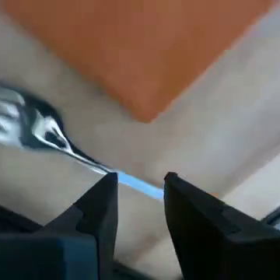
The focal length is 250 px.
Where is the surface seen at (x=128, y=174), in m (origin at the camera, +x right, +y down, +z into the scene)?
(-0.007, 0.020, 0.146)

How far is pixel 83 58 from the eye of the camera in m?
0.101

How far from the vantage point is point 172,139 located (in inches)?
5.56

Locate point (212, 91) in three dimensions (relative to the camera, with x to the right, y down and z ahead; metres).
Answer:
(0.036, -0.025, 0.132)

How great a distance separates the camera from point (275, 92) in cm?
14.4

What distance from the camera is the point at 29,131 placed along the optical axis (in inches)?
4.44

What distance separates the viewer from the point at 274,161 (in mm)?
179

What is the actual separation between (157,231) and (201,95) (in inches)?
4.15

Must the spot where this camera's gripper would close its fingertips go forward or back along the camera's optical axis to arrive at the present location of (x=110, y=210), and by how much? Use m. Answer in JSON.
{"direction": "back", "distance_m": 0.036}

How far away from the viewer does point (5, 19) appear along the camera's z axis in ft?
0.283

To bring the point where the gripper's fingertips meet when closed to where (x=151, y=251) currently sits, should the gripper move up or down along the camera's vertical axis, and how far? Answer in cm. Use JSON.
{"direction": "down", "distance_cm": 6.7}

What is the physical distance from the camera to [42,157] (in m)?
0.123

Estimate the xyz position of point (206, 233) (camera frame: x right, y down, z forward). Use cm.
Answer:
(1.8, 2.5, 6.8)

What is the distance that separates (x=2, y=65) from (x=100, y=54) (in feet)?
0.127

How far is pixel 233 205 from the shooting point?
0.637 ft

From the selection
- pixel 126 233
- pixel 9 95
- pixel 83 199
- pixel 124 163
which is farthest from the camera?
pixel 126 233

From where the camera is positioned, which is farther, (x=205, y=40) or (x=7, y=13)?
(x=205, y=40)

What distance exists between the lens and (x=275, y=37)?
12.6 cm

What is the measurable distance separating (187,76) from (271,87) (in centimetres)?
5.3

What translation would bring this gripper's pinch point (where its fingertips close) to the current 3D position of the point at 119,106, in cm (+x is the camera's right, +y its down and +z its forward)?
(-1.2, -3.6, 0.9)

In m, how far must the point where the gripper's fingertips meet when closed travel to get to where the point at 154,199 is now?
0.057

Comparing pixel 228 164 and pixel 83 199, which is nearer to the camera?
pixel 83 199

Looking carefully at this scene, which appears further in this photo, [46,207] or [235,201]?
[235,201]

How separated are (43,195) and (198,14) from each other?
0.382 feet

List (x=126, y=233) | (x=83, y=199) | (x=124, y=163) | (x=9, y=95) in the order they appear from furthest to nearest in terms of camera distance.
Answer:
1. (x=126, y=233)
2. (x=124, y=163)
3. (x=9, y=95)
4. (x=83, y=199)

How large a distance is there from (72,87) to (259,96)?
0.101 meters

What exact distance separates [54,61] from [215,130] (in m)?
0.095
